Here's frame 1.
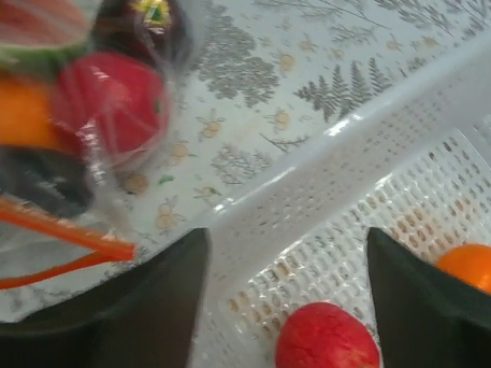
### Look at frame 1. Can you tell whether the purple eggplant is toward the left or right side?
left

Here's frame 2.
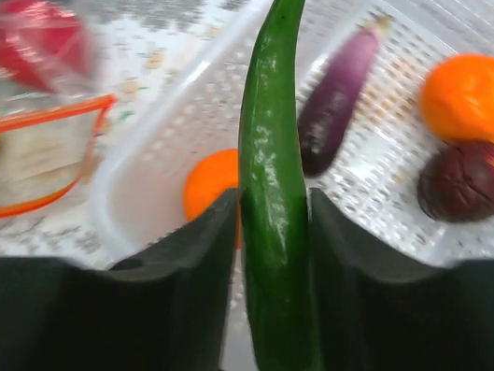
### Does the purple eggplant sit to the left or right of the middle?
right

